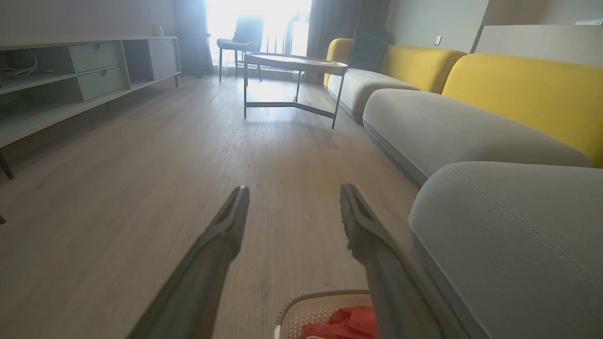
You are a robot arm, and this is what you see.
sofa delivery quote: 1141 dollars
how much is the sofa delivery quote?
the quote is 1141 dollars.
As seen in the photo, which lies farther from the camera: the chair at (242, 36) or the round coffee table at (294, 63)? Tell me briefly.
The chair, I'd say.
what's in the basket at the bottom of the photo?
something red
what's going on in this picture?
it's a low view across a living room with a wooden floor, a sofa, a low cabinet, a table and a chair, with two gripper fingers in the foreground.
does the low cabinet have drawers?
yes, it has drawers.
